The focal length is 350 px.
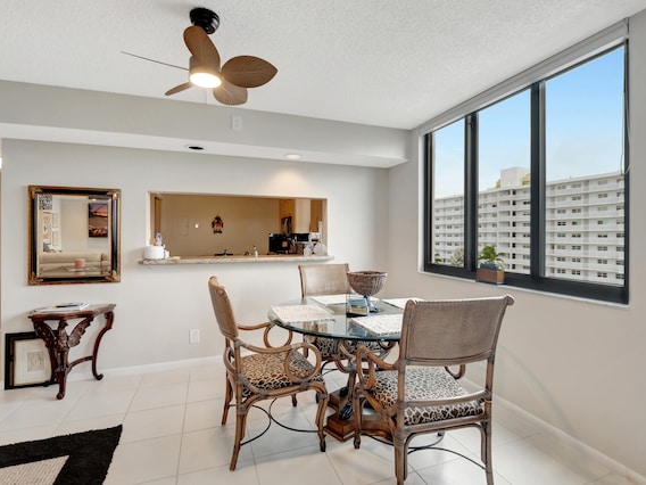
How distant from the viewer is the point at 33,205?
296cm

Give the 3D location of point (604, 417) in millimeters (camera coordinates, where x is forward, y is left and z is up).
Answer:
(1934, -1574, -977)

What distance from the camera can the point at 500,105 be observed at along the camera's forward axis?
275 centimetres

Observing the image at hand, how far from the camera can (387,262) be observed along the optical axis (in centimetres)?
412

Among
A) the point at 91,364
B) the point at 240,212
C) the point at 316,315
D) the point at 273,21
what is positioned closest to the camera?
the point at 273,21

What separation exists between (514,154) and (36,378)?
14.1ft

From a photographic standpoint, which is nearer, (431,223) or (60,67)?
(60,67)

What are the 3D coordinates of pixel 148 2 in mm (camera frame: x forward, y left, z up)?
(1715, 857, 1175)

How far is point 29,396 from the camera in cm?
278

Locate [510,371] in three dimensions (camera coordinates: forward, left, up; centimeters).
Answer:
(253, -137, -94)

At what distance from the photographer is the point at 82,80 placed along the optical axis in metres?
2.51

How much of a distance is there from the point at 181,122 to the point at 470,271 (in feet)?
9.08

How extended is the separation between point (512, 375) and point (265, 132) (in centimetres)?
279

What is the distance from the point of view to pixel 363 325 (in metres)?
2.01

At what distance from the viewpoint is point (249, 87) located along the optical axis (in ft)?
6.40

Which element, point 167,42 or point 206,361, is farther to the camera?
point 206,361

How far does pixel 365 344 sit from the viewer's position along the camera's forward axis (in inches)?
101

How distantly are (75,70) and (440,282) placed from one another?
10.8 feet

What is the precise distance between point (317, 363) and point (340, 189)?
7.80 feet

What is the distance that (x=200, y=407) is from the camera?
8.57 feet

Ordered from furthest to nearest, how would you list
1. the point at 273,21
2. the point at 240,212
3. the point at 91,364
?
the point at 240,212 > the point at 91,364 > the point at 273,21

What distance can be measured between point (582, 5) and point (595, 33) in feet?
1.12

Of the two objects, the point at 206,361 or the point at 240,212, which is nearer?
the point at 206,361
